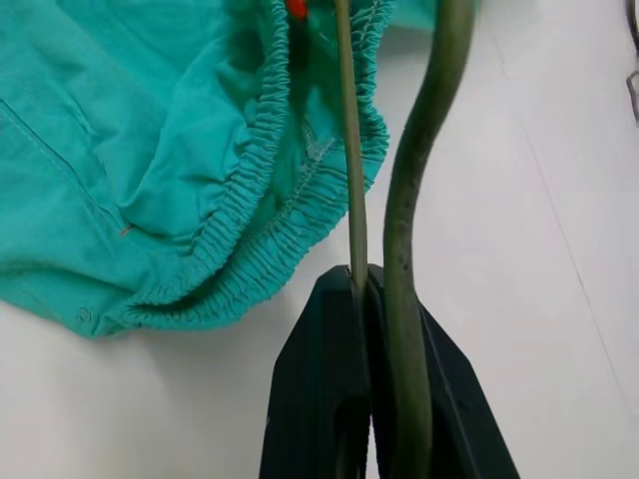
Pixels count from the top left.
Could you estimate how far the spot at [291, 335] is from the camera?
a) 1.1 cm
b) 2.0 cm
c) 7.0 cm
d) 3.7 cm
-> c
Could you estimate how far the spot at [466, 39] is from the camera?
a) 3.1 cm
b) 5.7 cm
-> b
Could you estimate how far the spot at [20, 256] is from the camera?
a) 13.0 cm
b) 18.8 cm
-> a
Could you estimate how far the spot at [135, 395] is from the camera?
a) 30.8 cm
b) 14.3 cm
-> b
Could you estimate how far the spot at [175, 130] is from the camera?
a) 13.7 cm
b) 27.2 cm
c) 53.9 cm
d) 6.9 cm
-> a
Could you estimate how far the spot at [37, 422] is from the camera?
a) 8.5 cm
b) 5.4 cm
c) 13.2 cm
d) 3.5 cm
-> c
